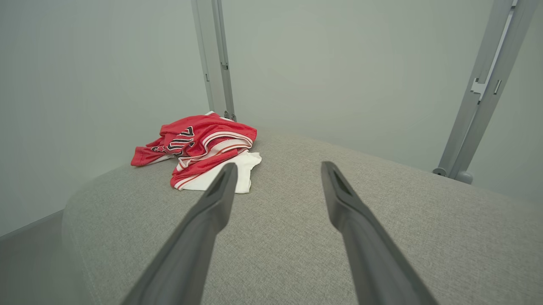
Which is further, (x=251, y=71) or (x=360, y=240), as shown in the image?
(x=251, y=71)

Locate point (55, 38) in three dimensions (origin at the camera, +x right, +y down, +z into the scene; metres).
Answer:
(-0.613, -0.323, 0.560)

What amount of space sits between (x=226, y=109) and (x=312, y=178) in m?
0.84

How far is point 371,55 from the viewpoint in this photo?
1.871 ft

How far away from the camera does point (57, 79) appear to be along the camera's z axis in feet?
1.93

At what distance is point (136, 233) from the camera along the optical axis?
28.3 centimetres

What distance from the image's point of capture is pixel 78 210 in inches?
13.55

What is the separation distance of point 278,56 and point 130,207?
26.44 inches

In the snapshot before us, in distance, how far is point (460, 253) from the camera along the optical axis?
221mm

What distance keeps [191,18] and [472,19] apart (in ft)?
2.95

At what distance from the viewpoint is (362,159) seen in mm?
411

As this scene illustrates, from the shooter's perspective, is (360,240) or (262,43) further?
(262,43)

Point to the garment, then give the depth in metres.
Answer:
(199, 146), 0.427 metres

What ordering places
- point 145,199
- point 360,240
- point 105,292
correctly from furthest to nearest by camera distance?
point 145,199 → point 105,292 → point 360,240

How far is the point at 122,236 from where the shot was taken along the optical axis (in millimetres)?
282

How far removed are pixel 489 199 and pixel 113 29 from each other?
1.03 metres

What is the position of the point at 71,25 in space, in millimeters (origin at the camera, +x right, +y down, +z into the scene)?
(-584, -373, 580)

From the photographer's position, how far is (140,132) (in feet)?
2.63
